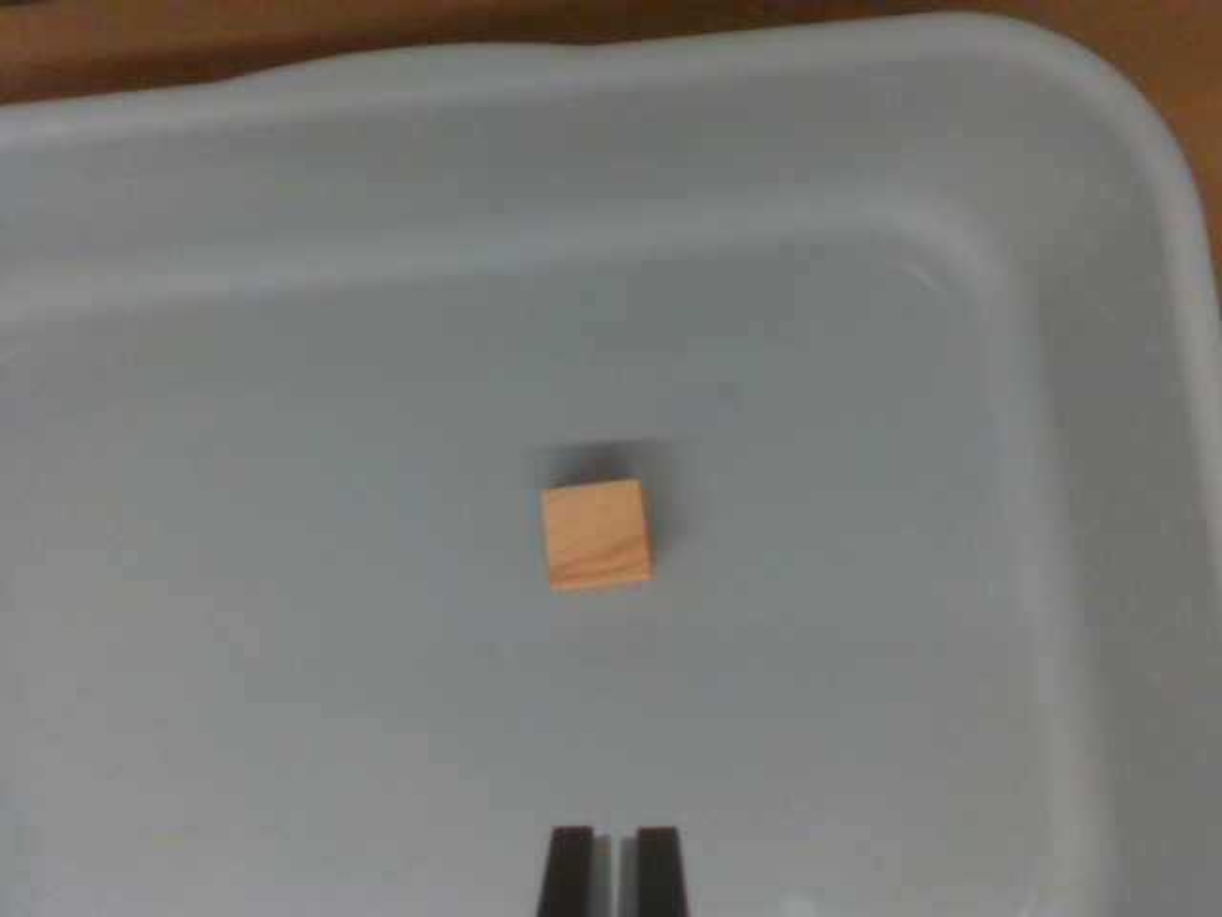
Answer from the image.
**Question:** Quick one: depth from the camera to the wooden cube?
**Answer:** 50.0 centimetres

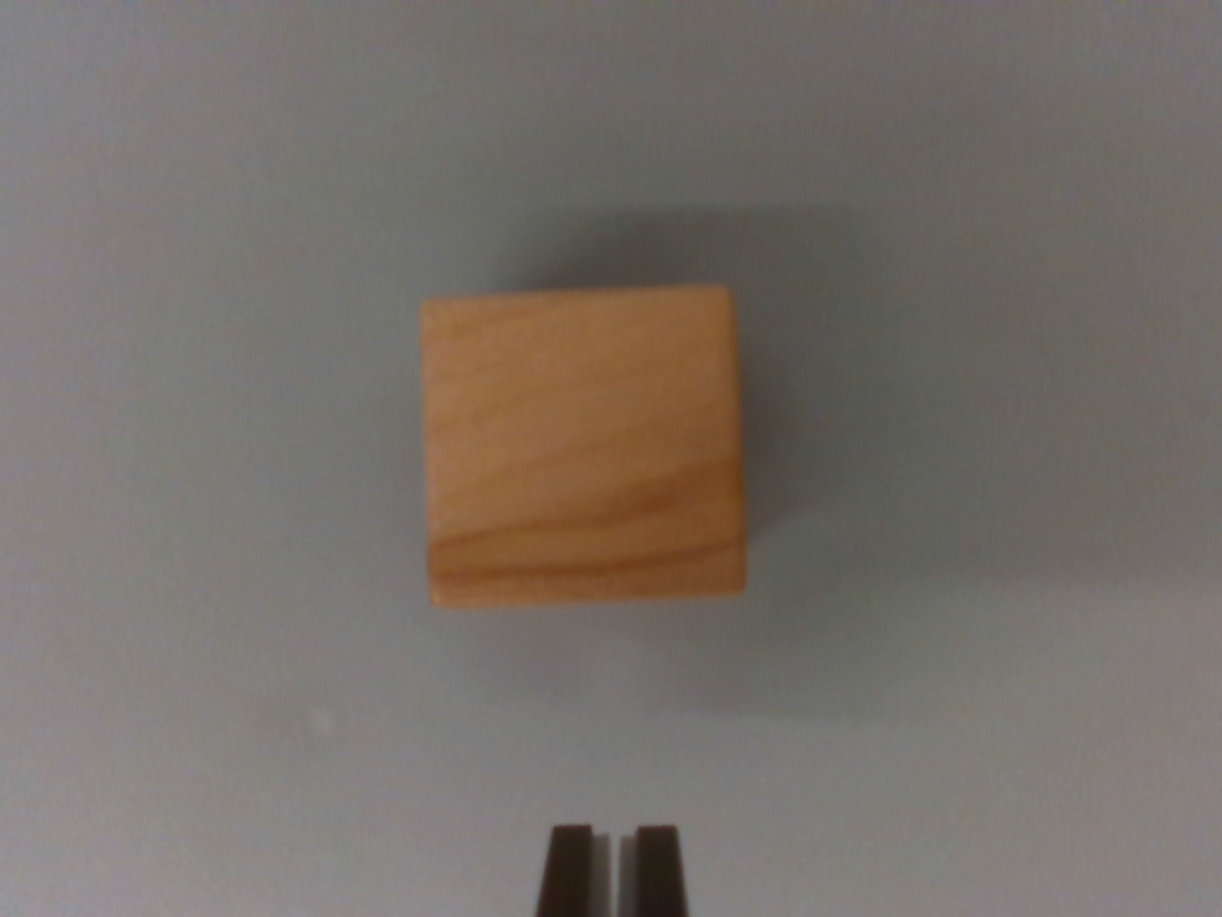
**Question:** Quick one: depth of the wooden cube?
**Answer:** 16.1 centimetres

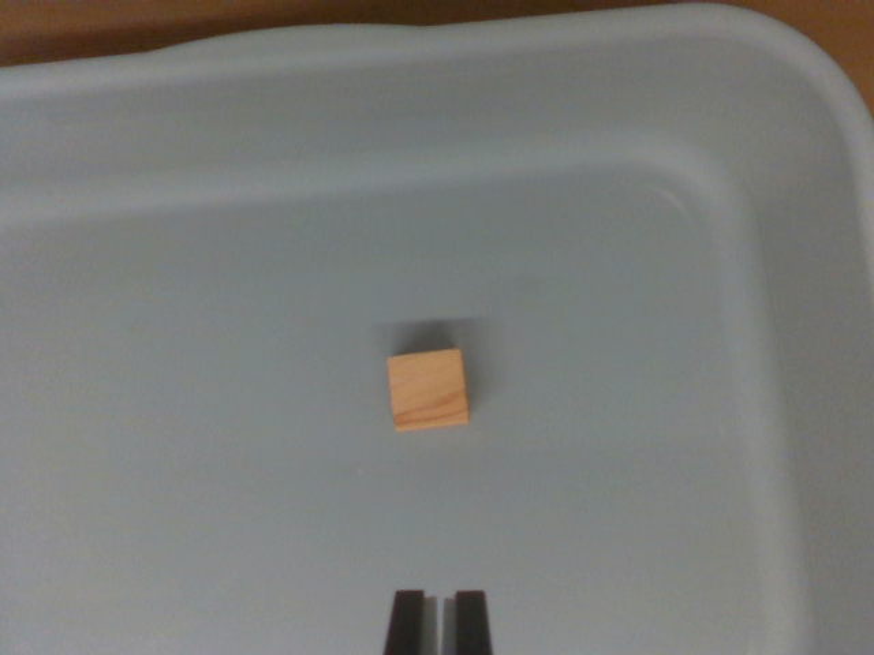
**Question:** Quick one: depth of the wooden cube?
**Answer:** 48.3 centimetres

